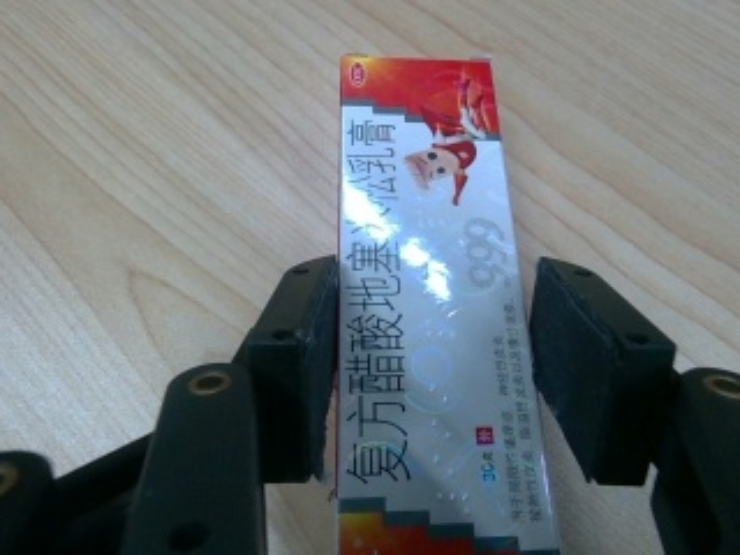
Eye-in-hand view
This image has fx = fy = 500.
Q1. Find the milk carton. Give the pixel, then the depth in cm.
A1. I can't answer that: there isn't a milk carton in the photo.

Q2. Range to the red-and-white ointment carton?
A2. 9 cm

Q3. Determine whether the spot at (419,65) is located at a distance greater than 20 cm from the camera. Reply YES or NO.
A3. NO

